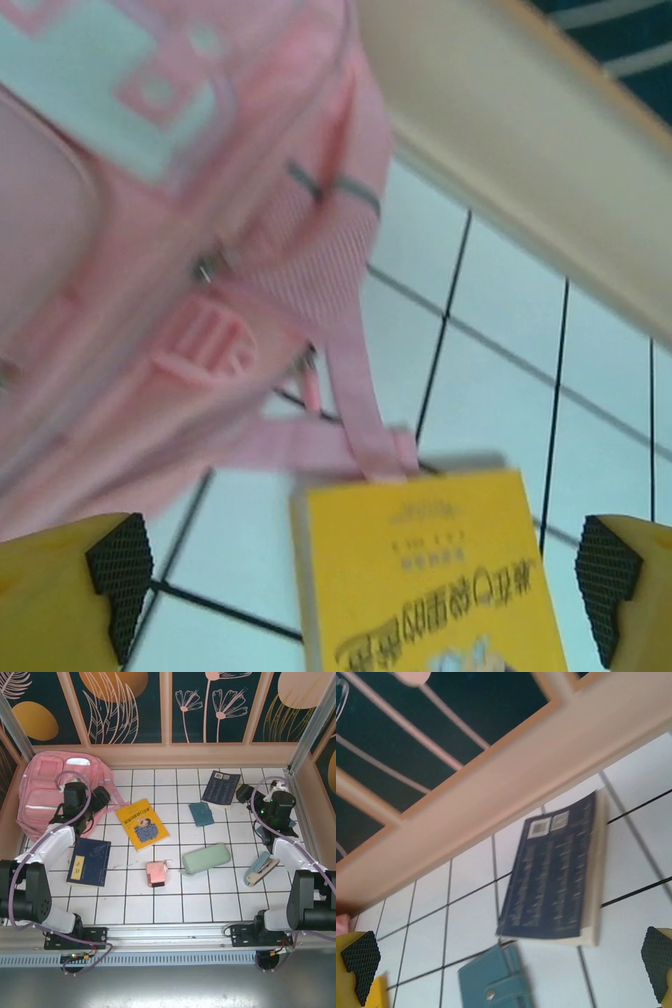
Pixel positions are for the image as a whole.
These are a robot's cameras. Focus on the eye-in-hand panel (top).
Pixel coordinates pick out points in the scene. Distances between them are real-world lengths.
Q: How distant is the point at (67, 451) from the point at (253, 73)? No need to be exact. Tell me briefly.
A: Straight line: 0.18 m.
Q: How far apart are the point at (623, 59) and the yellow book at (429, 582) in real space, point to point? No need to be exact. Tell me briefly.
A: Best guess: 0.32 m.
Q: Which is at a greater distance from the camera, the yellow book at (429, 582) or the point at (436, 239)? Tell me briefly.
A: Probably the point at (436, 239).
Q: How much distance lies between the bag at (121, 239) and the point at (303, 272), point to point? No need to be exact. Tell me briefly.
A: ~0.08 m
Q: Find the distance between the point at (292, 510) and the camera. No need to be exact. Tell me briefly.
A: Depth: 0.26 m.
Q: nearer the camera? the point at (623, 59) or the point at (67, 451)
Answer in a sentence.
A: The point at (67, 451) sits closer.
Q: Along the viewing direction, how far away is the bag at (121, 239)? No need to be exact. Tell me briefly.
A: Roughly 0.21 m from the viewpoint.
